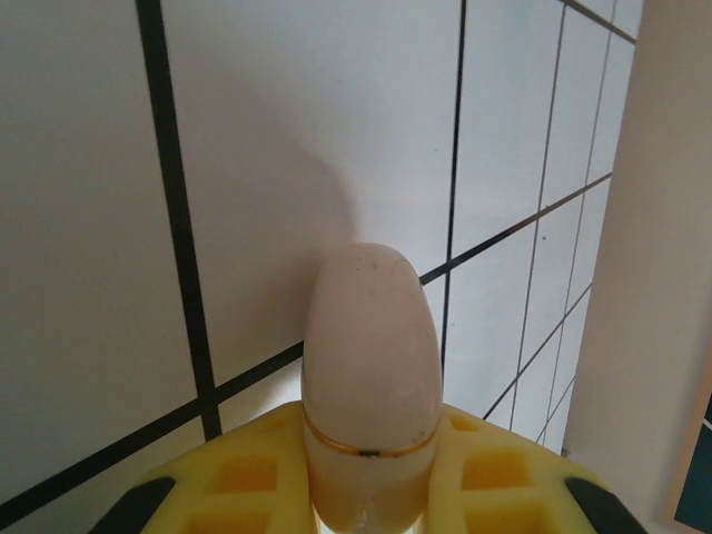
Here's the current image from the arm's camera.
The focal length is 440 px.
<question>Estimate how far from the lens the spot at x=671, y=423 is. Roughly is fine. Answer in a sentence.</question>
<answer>The depth is 46 cm.</answer>
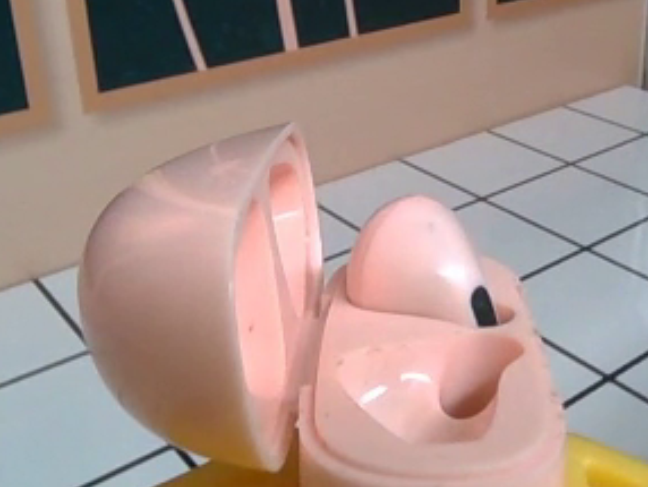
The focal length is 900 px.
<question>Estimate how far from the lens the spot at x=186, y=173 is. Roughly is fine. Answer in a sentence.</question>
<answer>The depth is 8 cm.</answer>
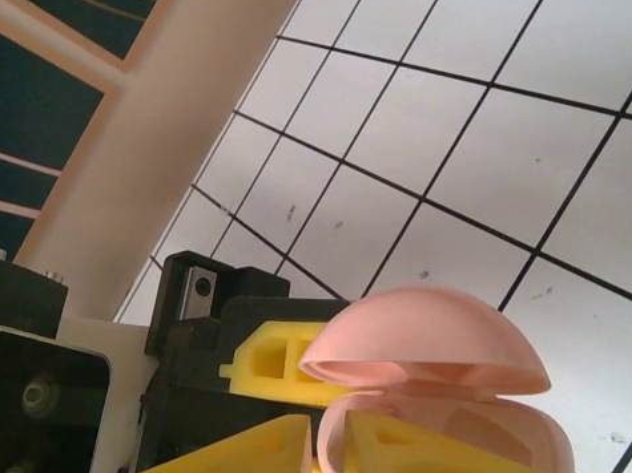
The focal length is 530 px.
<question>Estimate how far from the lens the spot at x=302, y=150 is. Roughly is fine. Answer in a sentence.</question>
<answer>The depth is 51 cm.</answer>
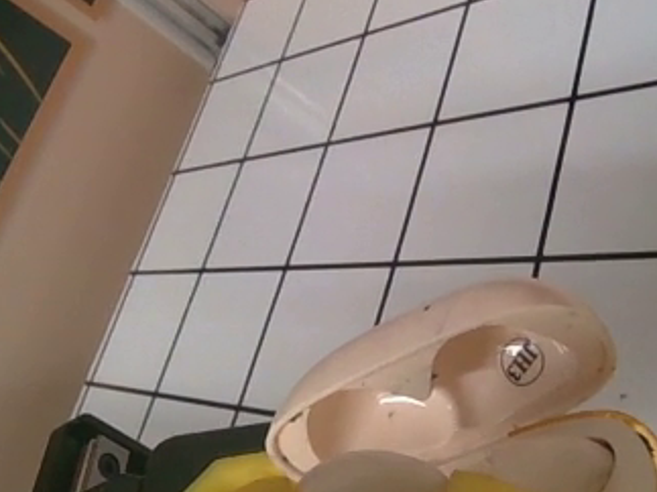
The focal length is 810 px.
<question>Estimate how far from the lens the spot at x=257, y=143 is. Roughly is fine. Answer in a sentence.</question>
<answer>The depth is 66 cm.</answer>
